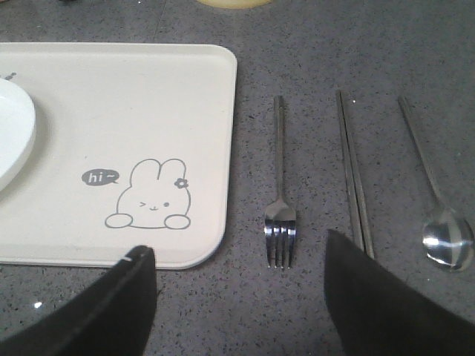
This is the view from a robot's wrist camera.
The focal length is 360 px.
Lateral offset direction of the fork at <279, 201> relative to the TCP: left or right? right
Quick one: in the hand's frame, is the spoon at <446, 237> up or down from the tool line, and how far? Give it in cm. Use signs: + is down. +7.3
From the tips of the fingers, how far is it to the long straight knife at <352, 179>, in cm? 21.6
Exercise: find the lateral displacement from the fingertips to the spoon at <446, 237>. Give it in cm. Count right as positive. +15.3
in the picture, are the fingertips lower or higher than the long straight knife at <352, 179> lower
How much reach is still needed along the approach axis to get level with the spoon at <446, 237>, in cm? 14.2
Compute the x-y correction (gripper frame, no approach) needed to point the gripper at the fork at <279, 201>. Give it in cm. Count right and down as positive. [+3.2, +5.8]
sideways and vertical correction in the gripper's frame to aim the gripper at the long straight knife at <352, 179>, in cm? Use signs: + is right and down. [+9.5, +4.5]
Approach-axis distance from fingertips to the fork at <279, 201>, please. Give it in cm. 17.2
